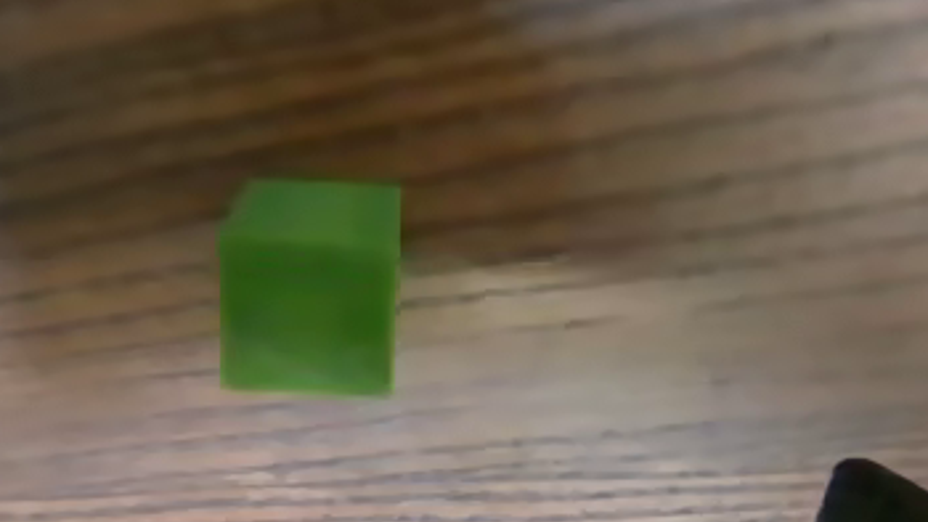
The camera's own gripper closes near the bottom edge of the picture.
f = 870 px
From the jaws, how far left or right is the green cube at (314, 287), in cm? Left 1.3 cm
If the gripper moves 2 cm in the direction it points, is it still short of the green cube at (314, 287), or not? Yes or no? Yes
